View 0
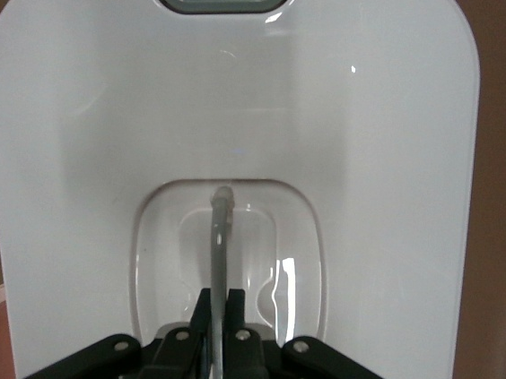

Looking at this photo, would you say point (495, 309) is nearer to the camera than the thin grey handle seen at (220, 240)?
no
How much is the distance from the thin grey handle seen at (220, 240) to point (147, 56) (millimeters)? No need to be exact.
87
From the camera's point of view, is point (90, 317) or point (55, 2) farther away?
point (90, 317)
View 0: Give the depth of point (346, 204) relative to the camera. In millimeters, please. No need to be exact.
160
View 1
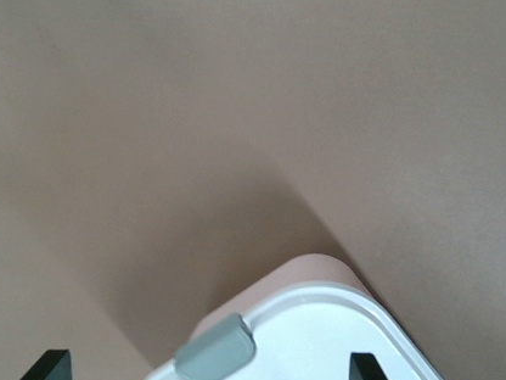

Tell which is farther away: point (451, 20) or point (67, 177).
point (67, 177)
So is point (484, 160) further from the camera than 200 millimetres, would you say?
yes
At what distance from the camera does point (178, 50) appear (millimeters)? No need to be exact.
450
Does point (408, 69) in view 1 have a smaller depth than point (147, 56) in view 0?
no
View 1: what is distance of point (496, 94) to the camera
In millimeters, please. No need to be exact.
432
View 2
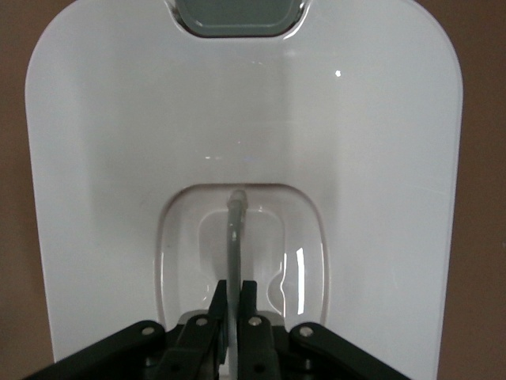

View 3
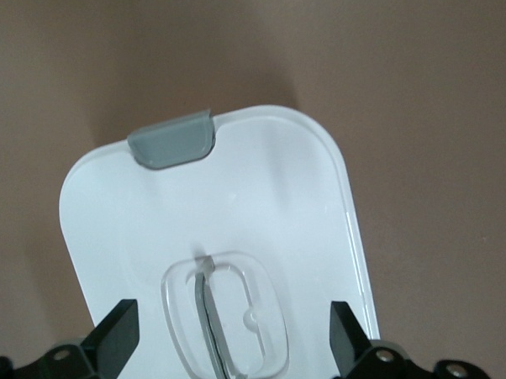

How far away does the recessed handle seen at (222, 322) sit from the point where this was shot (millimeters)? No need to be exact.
273
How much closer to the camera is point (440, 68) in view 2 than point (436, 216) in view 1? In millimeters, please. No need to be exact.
291
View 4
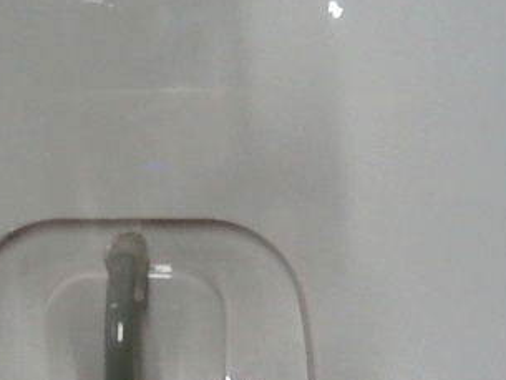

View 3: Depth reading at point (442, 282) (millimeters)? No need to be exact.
390
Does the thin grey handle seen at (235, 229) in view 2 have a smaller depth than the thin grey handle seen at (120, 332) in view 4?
no
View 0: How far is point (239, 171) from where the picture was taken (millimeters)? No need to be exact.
161
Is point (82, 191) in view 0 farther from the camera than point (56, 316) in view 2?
no
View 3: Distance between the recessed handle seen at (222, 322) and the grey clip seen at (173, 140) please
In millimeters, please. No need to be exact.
155
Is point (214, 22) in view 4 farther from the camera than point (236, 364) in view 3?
no
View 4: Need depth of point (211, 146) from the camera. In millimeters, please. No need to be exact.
158
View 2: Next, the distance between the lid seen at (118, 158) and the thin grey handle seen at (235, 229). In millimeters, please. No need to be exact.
87
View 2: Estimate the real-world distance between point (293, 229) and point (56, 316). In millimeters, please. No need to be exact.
159
